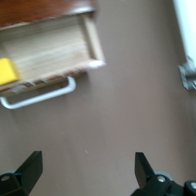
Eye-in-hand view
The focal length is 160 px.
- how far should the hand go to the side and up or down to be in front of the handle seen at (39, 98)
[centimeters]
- Left 16.6 centimetres, up 2.5 centimetres.
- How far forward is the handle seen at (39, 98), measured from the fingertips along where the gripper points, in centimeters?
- About 30.1 centimetres.
